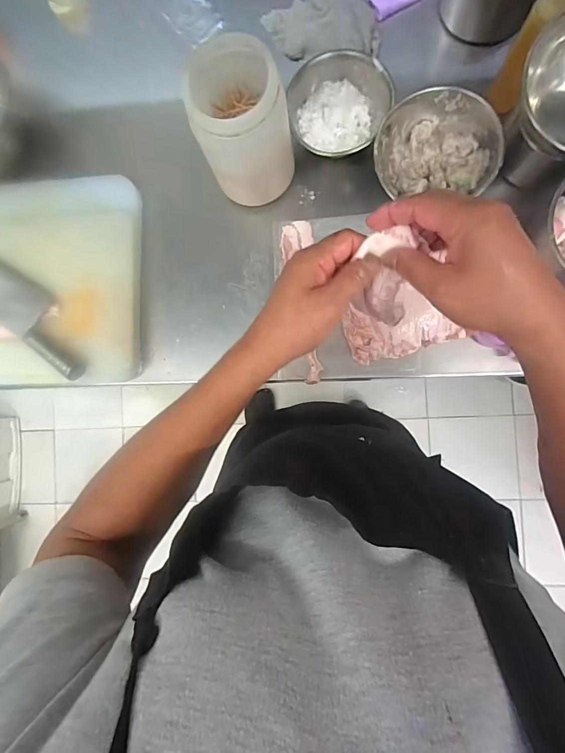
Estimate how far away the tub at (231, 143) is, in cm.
51.0
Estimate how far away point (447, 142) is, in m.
0.502
